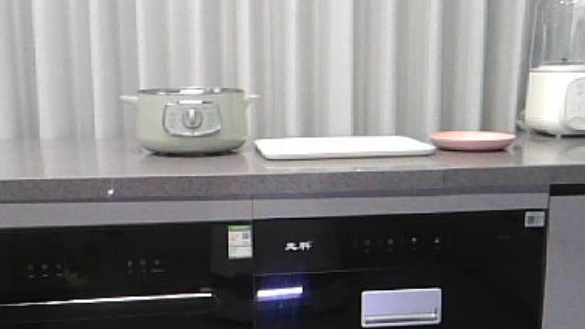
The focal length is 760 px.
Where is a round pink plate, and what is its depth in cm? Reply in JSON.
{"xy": [448, 141], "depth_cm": 171.3}
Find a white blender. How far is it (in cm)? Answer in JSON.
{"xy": [571, 96], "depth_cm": 189.7}
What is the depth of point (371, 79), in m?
2.059
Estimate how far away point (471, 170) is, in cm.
146.7
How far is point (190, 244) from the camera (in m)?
1.431
